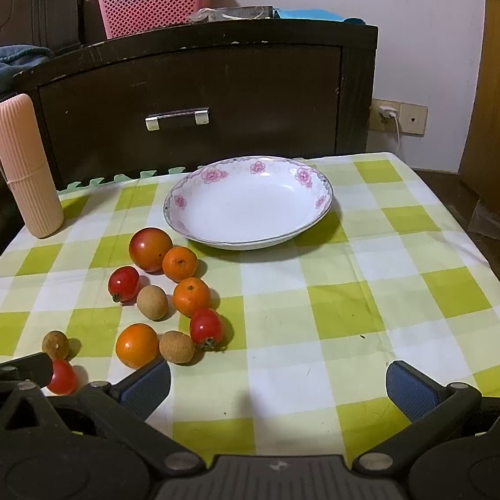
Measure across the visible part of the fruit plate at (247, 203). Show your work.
Actual span ≈ 18.2 cm
Opposite edges: (163, 210), (333, 195)
Apparent span = √((333 - 163)² + (210 - 195)²) = 171 px
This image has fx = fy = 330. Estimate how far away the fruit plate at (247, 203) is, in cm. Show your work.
Depth = focal length · actual span / apparent span = 330 · 18.2 / 171 = 35.1 cm
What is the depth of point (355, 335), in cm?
25.7
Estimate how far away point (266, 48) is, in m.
0.354
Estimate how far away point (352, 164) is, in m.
0.448
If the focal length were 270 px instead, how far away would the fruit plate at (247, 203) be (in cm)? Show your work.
Depth = focal length · actual span / apparent span = 270 · 18.2 / 171 = 28.7 cm
